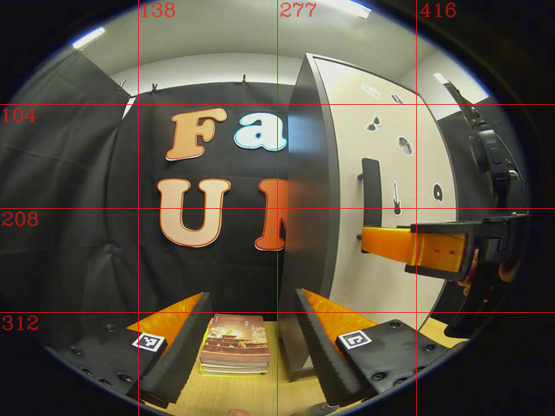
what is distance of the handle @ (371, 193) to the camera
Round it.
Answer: Approx. 0.23 metres
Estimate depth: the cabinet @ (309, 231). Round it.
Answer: Approx. 0.34 metres
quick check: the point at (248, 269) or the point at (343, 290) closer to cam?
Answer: The point at (343, 290)
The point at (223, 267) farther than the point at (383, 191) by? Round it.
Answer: Approx. 0.40 metres
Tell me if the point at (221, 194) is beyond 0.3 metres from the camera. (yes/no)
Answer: Yes
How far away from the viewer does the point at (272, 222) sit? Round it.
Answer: Approx. 0.69 metres
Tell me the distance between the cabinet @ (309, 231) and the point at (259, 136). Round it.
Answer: Approx. 0.59 metres
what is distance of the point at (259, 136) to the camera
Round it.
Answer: Approx. 0.75 metres
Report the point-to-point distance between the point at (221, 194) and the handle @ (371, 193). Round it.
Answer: Approx. 0.58 metres
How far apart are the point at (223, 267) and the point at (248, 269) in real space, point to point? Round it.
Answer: Approx. 0.10 metres
